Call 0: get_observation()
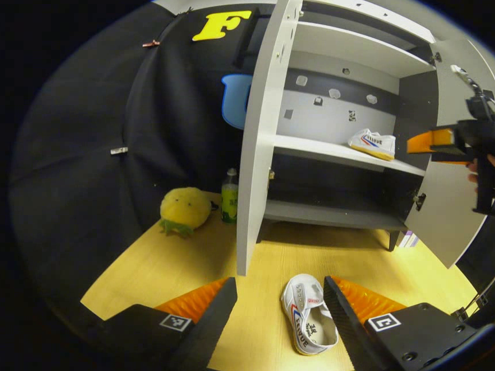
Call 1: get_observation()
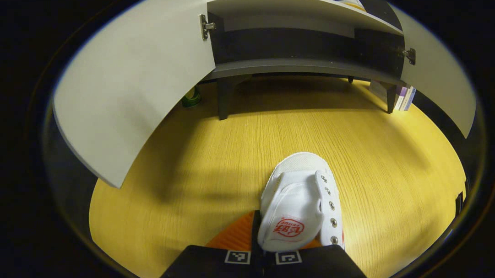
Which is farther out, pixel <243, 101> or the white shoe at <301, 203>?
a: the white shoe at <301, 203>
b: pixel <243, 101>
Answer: b
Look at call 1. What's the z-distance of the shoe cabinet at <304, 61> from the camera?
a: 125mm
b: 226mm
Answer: b
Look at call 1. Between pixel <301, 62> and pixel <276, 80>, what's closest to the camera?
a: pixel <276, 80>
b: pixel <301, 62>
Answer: b
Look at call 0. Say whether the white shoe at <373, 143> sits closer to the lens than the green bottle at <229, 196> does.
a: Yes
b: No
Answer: a
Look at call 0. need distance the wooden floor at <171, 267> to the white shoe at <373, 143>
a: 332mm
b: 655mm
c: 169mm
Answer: b
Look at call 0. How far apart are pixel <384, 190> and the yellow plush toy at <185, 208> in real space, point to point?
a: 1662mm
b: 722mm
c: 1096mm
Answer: b
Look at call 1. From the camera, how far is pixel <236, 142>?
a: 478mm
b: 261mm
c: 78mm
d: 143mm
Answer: b
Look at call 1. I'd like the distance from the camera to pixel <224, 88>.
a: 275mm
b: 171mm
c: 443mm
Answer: a
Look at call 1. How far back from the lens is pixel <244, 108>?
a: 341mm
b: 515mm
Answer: a
